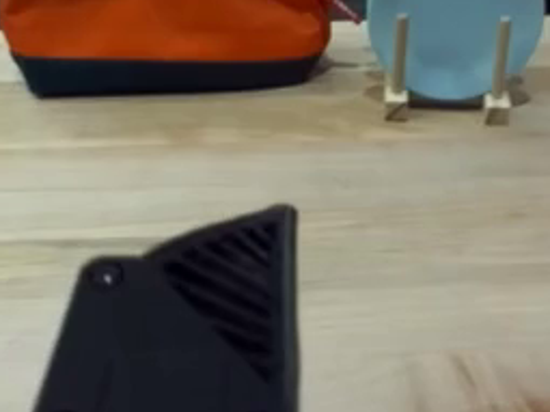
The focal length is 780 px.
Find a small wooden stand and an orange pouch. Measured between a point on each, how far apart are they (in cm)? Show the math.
Small wooden stand: pixel (395, 83), depth ≈ 53.3 cm
Orange pouch: pixel (136, 14), depth ≈ 55.4 cm
Difference in the image plane ≈ 18.7 cm
Depth difference = 55.4 − 53.3 = 2.1 cm
Distance = √(difference in the image plane² + depth difference²) = √(18.7² + 2.1²) = 18.8 cm
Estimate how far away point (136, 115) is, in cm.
55.4
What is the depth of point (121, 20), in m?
0.556
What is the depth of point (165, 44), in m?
0.559
